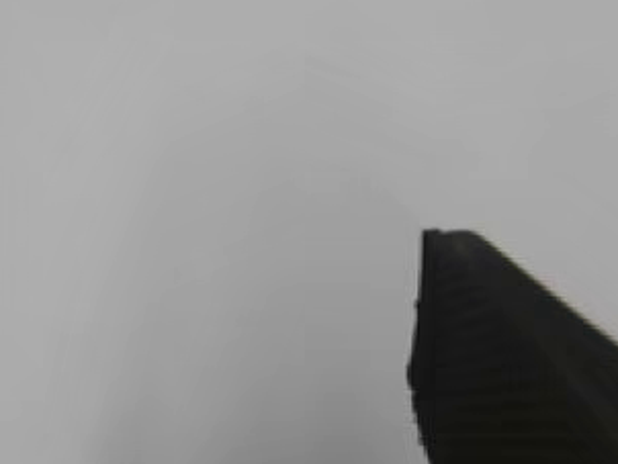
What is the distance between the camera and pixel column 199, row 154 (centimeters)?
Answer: That's 41.2 centimeters.
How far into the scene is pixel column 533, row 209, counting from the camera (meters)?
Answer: 0.426 meters, roughly.
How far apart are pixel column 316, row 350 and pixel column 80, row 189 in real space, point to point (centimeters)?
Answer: I get 11.1 centimeters.
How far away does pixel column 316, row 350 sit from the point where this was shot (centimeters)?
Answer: 38.1 centimeters, roughly.
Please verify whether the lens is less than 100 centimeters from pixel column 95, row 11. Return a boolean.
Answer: true
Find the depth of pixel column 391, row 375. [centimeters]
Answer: About 38.2 centimeters from the camera.
